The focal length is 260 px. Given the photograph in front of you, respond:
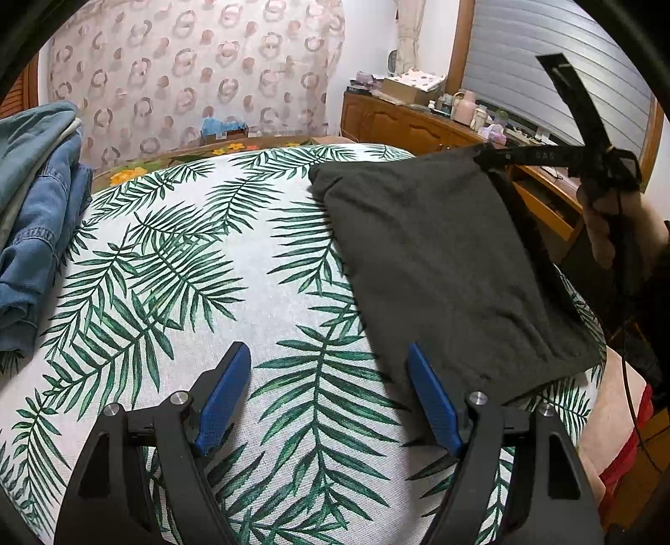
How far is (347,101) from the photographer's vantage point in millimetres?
1761

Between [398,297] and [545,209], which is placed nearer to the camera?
[398,297]

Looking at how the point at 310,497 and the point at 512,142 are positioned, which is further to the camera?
the point at 512,142

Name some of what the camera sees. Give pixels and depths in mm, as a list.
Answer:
- dark grey pants (453, 260): 168 mm
- palm-leaf cloth (235, 268): 168 mm

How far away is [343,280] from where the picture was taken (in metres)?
0.17

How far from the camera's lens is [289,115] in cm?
168.6

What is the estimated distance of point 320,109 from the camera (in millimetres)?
1741

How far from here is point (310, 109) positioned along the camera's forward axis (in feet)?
5.63

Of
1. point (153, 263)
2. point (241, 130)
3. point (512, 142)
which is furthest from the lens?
point (241, 130)

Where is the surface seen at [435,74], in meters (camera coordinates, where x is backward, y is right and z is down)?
(-1.352, 0.799, -1.553)

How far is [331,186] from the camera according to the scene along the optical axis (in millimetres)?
227

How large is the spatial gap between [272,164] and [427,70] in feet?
6.57

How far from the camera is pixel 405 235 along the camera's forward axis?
0.589 feet

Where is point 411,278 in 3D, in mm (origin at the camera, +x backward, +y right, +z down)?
(-155, 51, -2)

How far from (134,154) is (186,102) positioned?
530mm

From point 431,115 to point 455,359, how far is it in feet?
5.47

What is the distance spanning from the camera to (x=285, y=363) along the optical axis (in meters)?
0.13

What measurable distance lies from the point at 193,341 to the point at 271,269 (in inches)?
2.78
